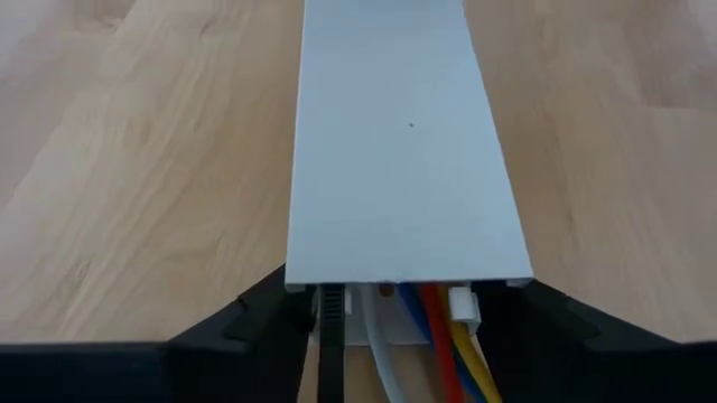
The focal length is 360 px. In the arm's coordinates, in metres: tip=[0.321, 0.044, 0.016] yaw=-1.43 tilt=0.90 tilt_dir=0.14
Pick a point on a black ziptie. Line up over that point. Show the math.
Black ziptie: pixel (332, 341)
Going straight down, the gripper lands at: (394, 268)
Gap right in the image ≈ -0.017 m
Gap up in the image ≈ -0.026 m
Image right, in the arm's axes = (cos(yaw), sin(yaw)) = (cos(-1.43), sin(-1.43)) = (0.140, -0.990)
Image up, in the arm's axes = (-sin(yaw), cos(yaw)) = (0.990, 0.140)
Move = gap right * image right + gap up * image up = -0.017 * (0.140, -0.990) + (-0.026) * (0.990, 0.140) = (-0.028, 0.013) m
Goal = tip + move = (0.321, 0.044) + (-0.028, 0.013) = (0.293, 0.057) m
Distance to move = sqrt((-0.028)^2 + 0.013^2) = 0.031 m
Lined up before the move (within 0.02 m)? 0.031 >= 0.02, so no
